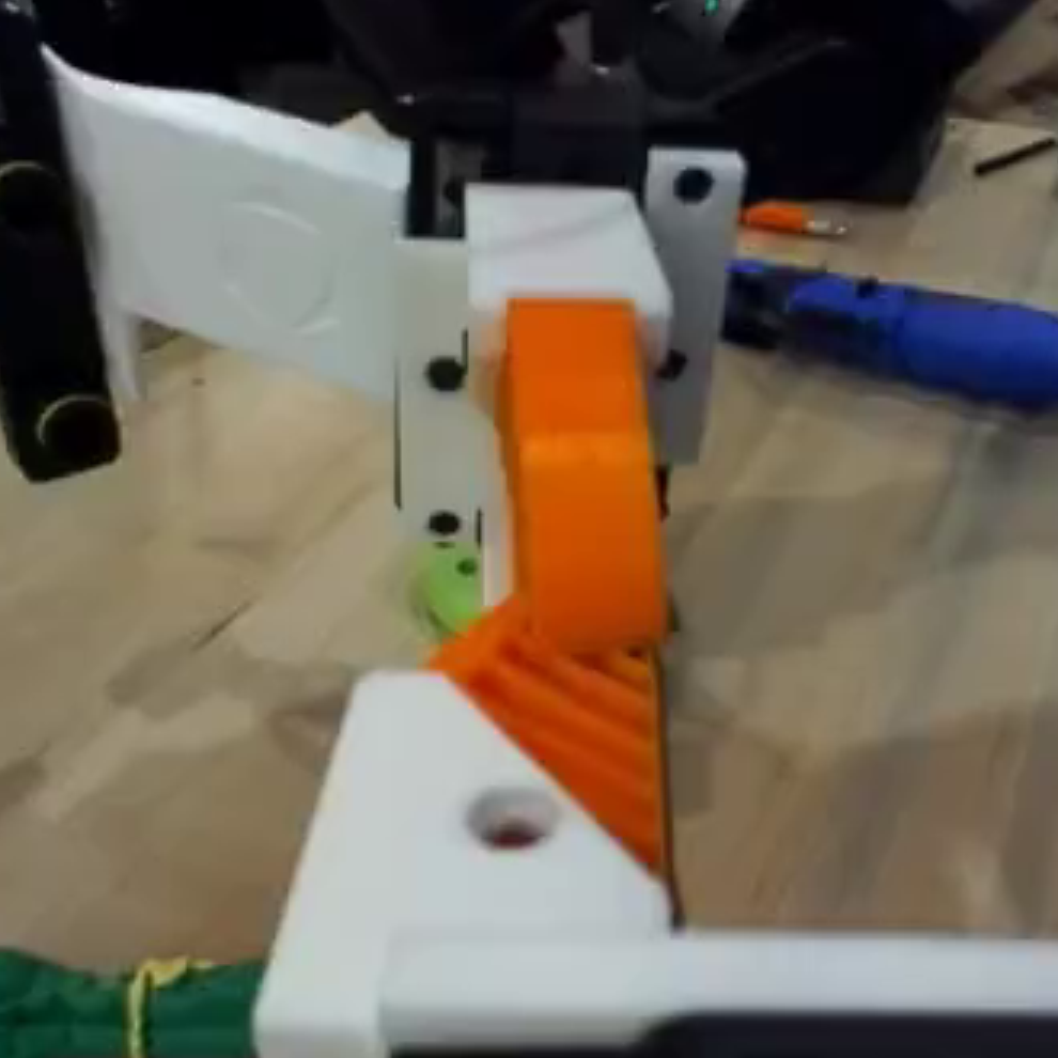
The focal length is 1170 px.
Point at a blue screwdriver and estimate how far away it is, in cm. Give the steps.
Location: (963, 344)
Edge pixels: (927, 385), (945, 294)
Span in pixels = √((945 − 927)² + (385 − 294)²) = 93 px
Real span ≈ 4.4 cm
Distance = focal length × real span / span in pixels = 1170 × 4.4 / 93 = 55.4 cm
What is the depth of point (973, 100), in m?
1.623
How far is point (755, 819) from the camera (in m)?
0.364
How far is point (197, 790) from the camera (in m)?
0.369
